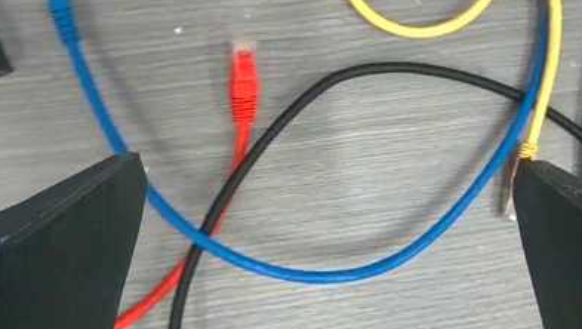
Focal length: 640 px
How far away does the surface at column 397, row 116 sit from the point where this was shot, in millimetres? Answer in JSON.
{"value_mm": 343}

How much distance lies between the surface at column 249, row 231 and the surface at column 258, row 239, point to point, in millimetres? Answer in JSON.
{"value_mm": 6}

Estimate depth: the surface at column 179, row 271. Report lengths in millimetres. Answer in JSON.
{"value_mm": 334}

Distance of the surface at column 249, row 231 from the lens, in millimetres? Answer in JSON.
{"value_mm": 342}

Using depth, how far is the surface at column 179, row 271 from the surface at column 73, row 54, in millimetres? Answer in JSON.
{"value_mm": 119}

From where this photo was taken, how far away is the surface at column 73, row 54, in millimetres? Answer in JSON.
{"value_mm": 307}

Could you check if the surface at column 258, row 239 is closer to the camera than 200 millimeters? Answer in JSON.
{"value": false}

